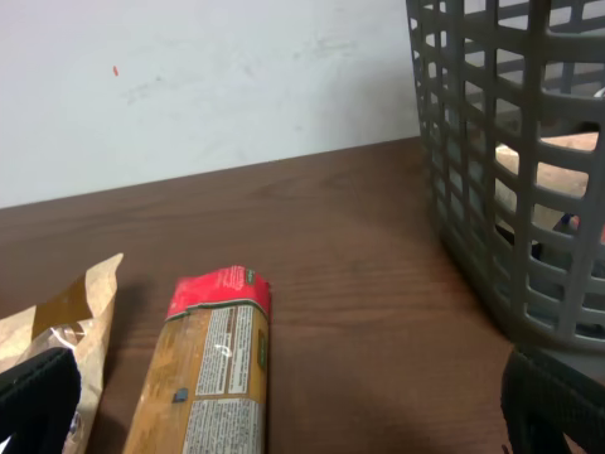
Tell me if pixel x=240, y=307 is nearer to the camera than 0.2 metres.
no
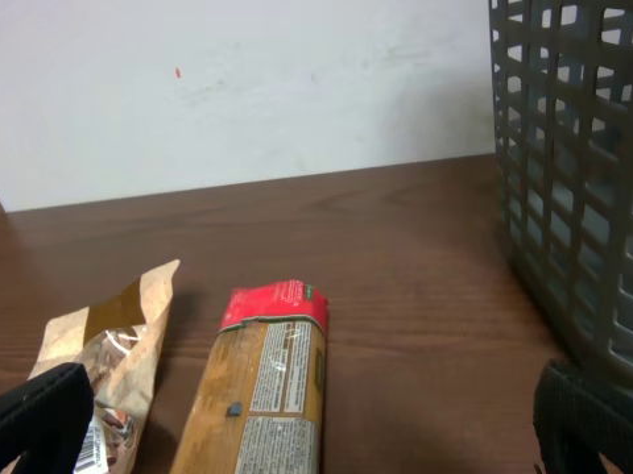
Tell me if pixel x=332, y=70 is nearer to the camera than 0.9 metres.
yes
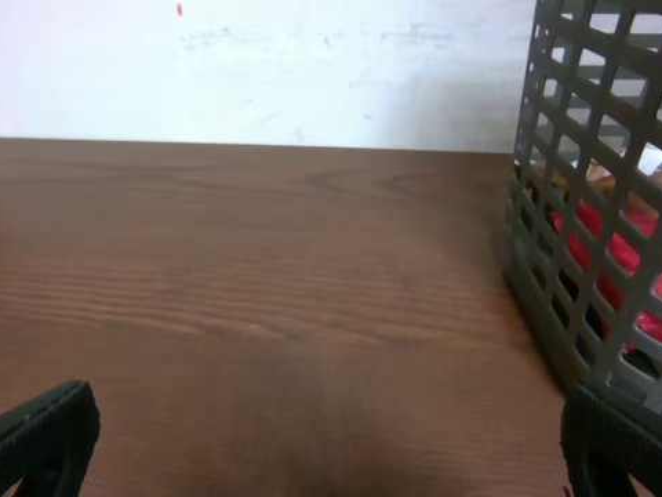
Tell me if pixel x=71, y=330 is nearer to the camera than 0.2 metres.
no
